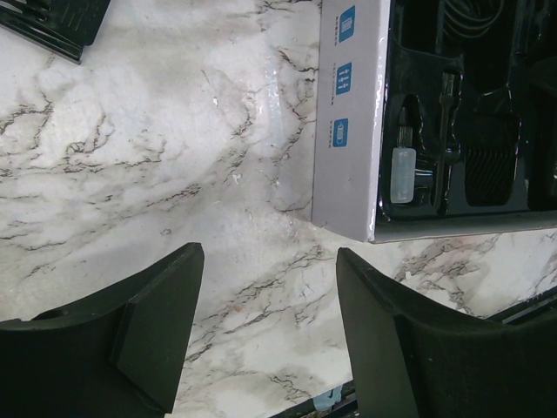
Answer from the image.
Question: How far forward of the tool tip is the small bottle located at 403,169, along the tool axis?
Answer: 60 mm

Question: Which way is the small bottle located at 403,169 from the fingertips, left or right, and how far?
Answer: right by 75 mm

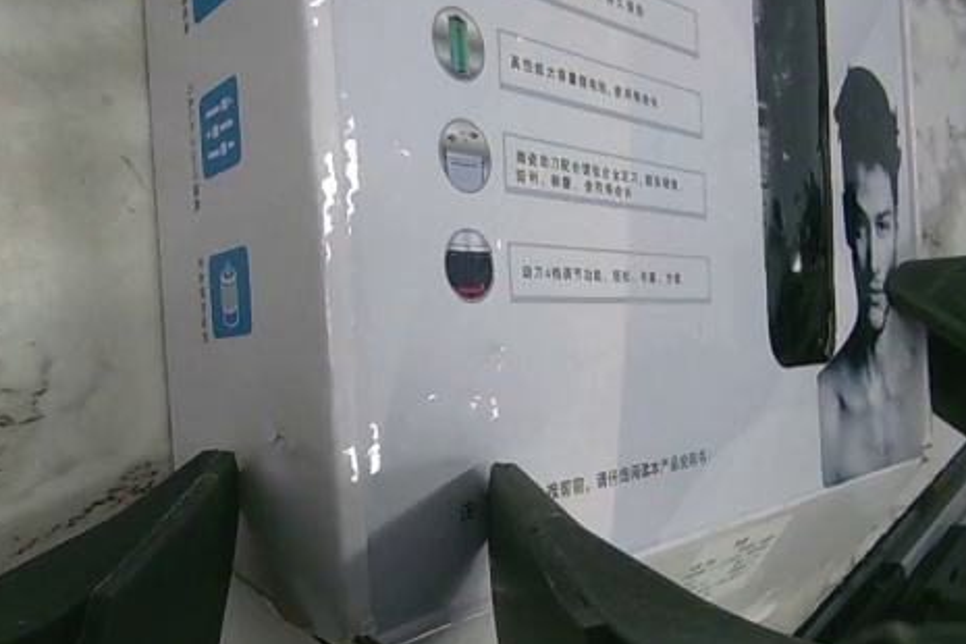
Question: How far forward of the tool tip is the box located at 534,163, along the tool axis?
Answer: 51 mm

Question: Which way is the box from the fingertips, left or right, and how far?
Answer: right by 34 mm

